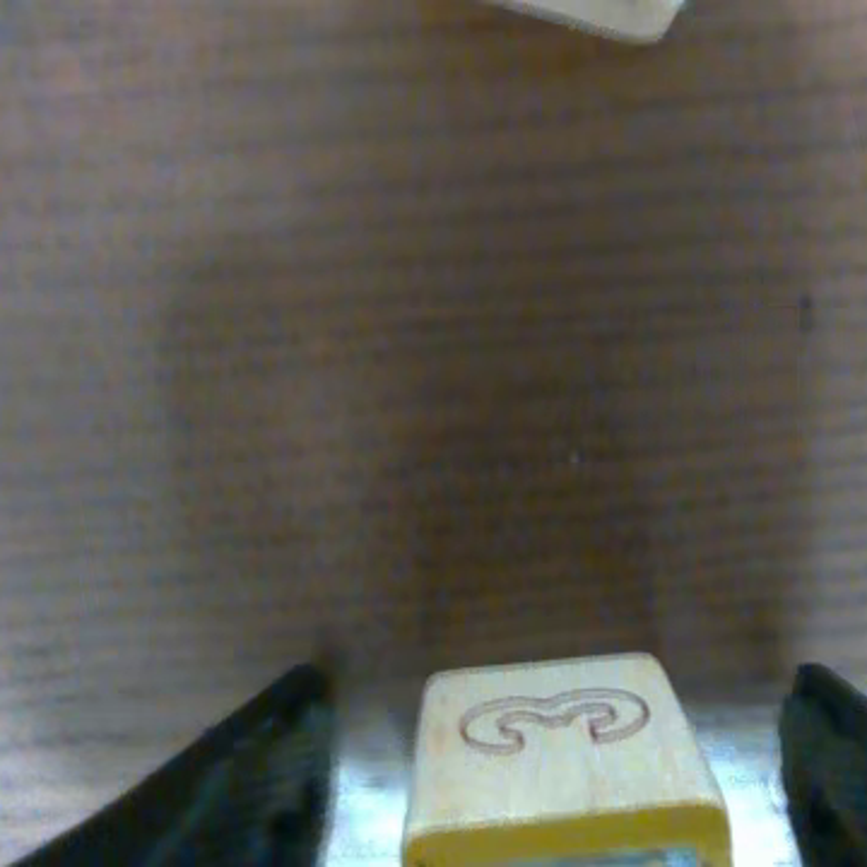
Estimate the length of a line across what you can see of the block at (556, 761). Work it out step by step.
True size ≈ 2.9 cm
Endpoints: (415, 761), (706, 761)
Size in the image = 706 - 415 = 291 px
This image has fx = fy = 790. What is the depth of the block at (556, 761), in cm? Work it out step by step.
Depth = focal length × true size / size in the image = 790 × 2.9 / 291 = 7.9 cm
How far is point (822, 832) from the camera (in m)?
0.074
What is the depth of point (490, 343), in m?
0.091
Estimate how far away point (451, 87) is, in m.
0.086
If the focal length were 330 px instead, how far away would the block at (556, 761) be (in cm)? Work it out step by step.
Depth = focal length × true size / size in the image = 330 × 2.9 / 291 = 3.3 cm
